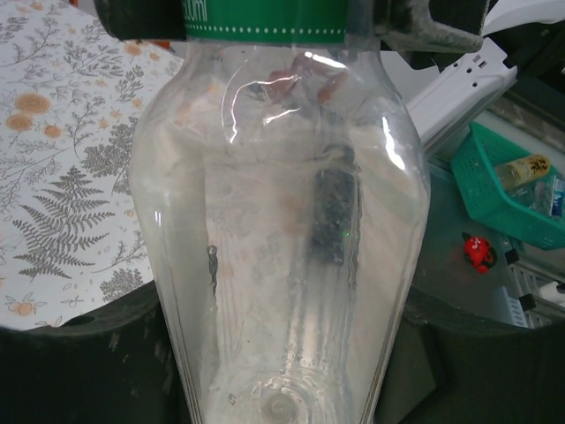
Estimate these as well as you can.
**What's the distance from my viewpoint to point (95, 126)?
A: 31.1 cm
B: 50.5 cm**
B

**How far away does point (14, 93) sit from the point where this was shot?
A: 27.2 cm
B: 47.9 cm**
B

**Estimate the distance from the camera to point (551, 135).
A: 60.8 cm
B: 122.9 cm
C: 86.5 cm**
C

**What's the additional depth of point (127, 120) compared with point (20, 157)?
A: 4.9 cm
B: 10.4 cm**
B

**Depth to point (59, 253), please.
A: 70.9 cm
B: 39.1 cm**
B

**Less than 100 cm from the camera: is that where point (88, 138) is?
A: No
B: Yes**
B

